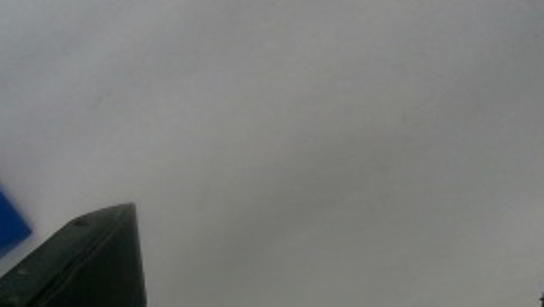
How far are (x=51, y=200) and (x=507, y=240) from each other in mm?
179

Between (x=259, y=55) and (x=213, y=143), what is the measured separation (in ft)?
0.120

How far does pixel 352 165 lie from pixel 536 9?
8.7 centimetres

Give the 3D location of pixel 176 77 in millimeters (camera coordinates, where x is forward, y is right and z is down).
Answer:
(180, -35, -27)

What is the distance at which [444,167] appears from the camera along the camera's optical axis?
180mm

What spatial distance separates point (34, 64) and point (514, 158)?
183 mm

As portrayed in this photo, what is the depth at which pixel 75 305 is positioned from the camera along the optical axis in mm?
72

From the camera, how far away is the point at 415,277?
7.26 inches

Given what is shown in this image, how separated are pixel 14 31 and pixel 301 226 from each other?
0.128 metres

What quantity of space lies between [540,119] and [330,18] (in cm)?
8.8

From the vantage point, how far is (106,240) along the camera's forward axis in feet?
0.275

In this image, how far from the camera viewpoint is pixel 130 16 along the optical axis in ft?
0.587

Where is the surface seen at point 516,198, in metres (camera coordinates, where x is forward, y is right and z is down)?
(0.179, 0.095, 0.017)

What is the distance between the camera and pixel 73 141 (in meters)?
0.184

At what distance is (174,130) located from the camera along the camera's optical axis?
7.17 inches

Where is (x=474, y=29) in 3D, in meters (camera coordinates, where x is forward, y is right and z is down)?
(0.174, 0.074, -0.045)

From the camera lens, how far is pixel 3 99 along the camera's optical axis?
184 millimetres

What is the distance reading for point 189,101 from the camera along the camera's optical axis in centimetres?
18.1
